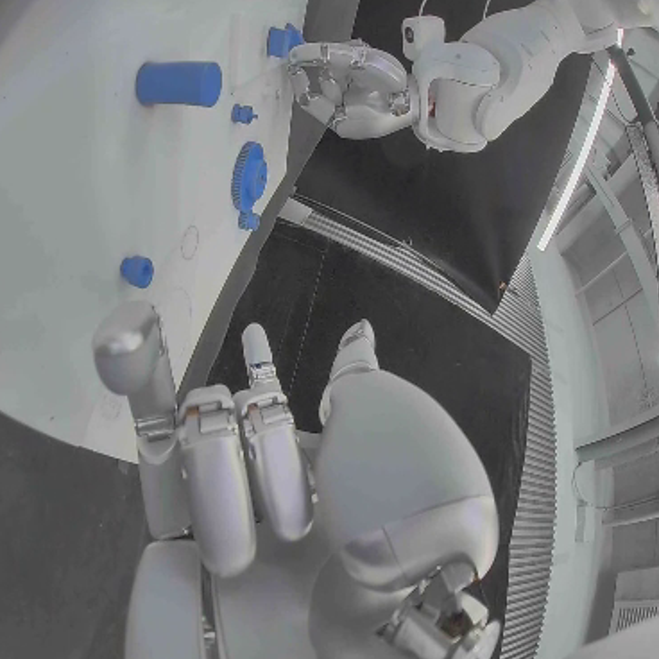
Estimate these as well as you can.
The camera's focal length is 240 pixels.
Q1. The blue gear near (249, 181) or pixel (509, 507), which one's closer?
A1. The blue gear near (249, 181)

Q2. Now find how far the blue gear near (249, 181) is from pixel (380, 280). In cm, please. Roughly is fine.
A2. 77 cm

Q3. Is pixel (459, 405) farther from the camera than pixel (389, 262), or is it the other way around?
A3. Pixel (389, 262)

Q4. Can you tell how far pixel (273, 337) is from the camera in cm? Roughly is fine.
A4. 78 cm

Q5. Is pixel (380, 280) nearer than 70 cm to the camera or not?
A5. No

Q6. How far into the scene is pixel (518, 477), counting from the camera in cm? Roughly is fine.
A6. 75 cm

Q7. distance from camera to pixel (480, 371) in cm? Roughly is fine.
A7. 87 cm

